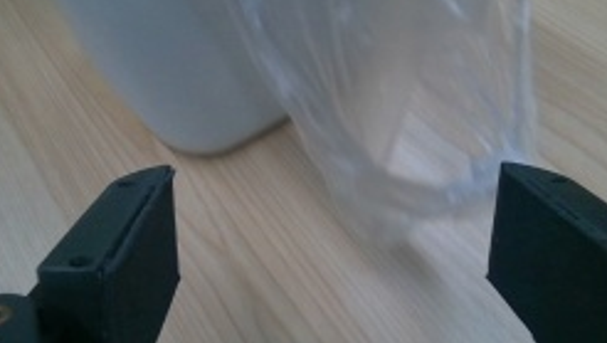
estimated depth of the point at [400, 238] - 7.2 inches
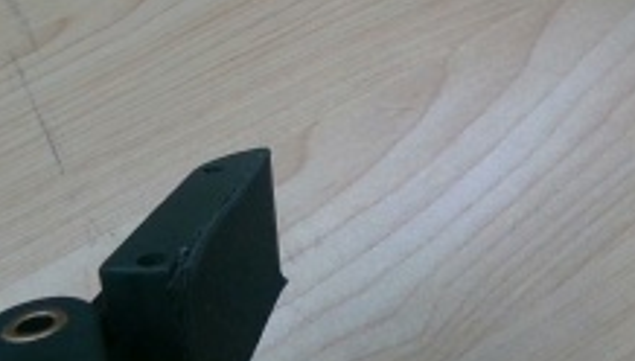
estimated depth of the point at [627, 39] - 7.7 inches
